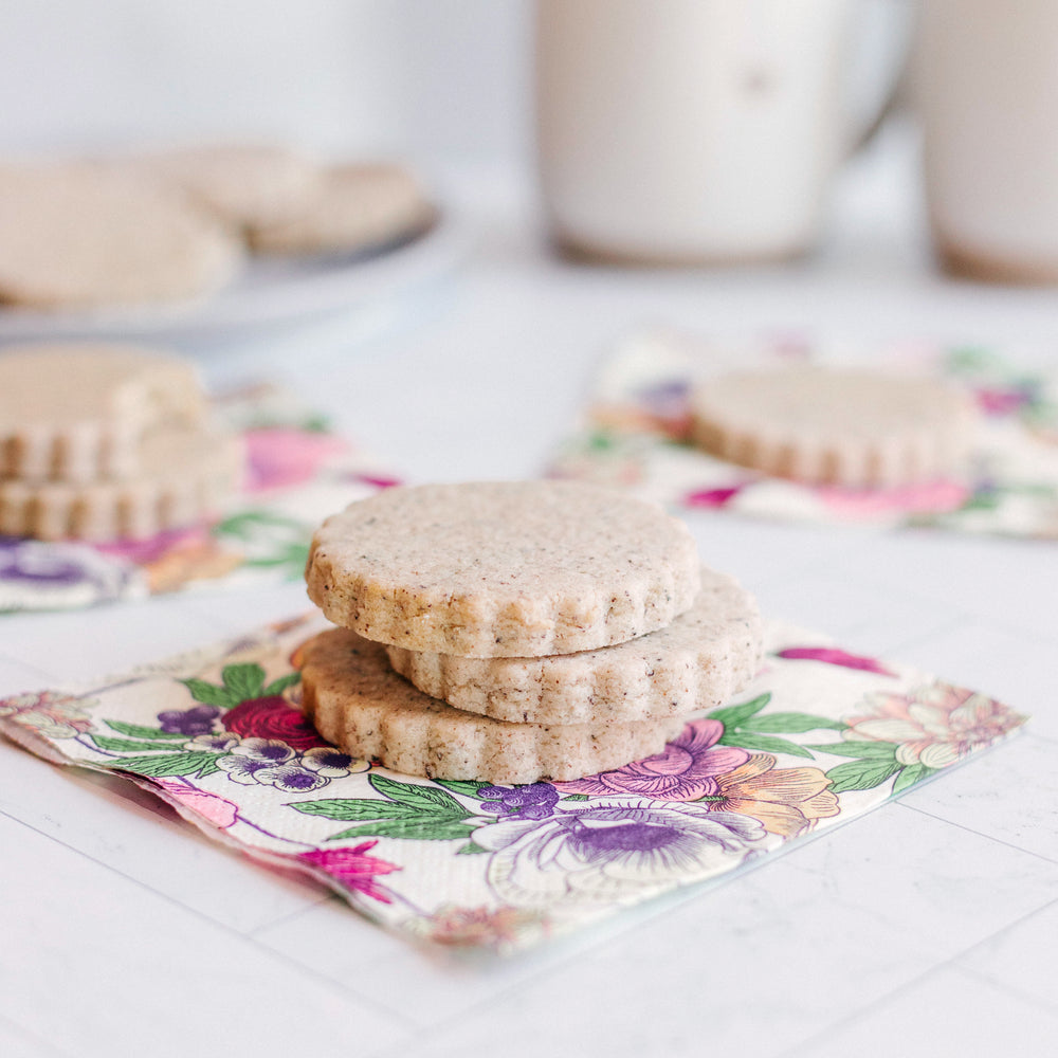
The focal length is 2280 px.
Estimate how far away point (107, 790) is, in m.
0.363
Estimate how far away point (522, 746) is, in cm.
35.8
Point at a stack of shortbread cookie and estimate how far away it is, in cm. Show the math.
Location: (517, 631)
Edges: (305, 643), (759, 631)
Apparent size = sqrt((759 - 305)**2 + (643 - 631)**2) = 454 px
Actual size ~ 7.2 cm
Depth = focal length * actual size / apparent size = 2280 * 7.2 / 454 = 36.2 cm
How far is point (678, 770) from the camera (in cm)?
36.8
